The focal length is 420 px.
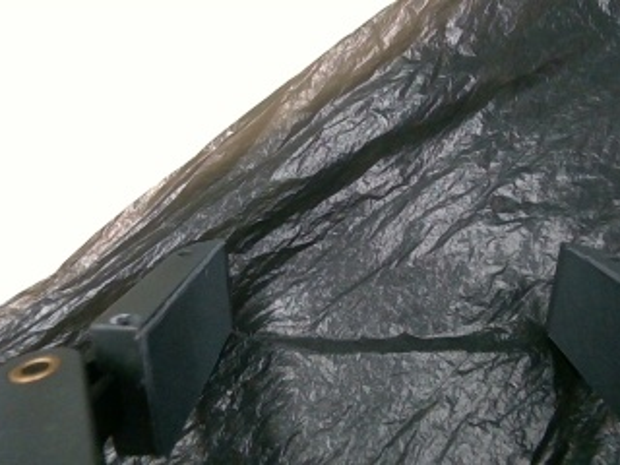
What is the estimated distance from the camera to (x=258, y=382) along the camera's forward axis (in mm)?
102

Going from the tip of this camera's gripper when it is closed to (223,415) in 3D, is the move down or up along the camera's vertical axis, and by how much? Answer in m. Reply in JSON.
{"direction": "down", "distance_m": 0.035}

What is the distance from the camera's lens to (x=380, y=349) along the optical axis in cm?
10.6

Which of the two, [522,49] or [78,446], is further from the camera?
[522,49]

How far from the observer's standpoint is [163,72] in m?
0.159

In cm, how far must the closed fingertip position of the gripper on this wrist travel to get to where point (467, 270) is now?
2.5

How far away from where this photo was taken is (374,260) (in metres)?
0.119

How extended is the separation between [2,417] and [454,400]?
0.084m

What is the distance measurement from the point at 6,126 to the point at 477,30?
17.5 cm

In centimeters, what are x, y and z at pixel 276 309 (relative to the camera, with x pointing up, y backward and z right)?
(-2.1, -11.6, -0.9)

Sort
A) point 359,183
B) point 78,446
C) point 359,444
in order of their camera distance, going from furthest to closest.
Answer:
point 359,183 > point 359,444 > point 78,446

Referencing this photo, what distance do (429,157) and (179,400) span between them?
0.100 meters

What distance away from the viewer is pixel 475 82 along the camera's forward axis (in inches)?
5.90

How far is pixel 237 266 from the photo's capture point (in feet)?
0.397

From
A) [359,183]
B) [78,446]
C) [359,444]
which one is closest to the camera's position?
[78,446]

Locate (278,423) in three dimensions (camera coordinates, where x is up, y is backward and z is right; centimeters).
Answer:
(-4.3, -9.6, -0.7)

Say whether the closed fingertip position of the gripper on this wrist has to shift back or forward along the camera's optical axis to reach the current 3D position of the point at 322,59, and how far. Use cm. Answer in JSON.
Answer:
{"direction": "forward", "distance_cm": 3.8}

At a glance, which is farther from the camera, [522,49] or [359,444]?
[522,49]

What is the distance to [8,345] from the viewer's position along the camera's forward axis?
0.341 feet

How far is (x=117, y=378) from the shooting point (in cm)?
6.7

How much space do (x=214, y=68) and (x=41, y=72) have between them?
0.064 metres

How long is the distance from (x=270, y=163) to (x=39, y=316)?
0.072 meters

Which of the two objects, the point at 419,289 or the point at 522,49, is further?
the point at 522,49

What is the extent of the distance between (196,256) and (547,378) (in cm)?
8.6

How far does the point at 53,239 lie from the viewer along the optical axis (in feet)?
0.399

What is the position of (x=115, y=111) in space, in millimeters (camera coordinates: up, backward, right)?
(42, -154, -68)

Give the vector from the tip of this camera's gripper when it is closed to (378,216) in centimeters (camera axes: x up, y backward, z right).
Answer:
(1.1, -1.5, 0.2)
